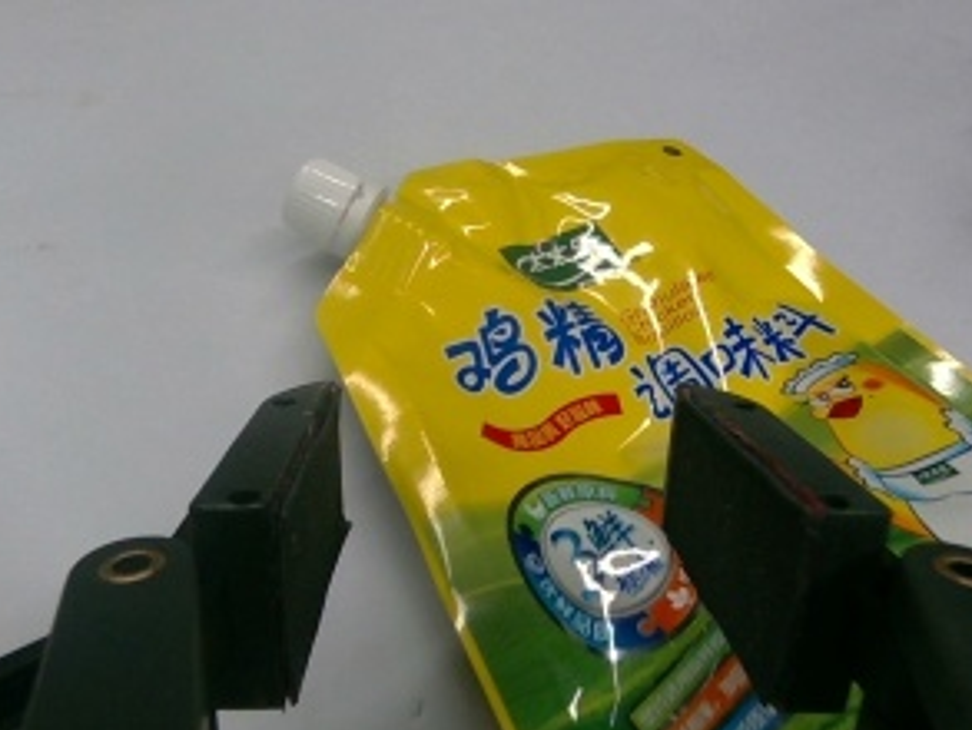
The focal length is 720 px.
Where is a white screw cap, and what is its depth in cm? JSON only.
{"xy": [333, 200], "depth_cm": 17.8}
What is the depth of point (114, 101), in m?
0.233
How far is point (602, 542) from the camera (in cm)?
14.6
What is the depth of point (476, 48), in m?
0.273
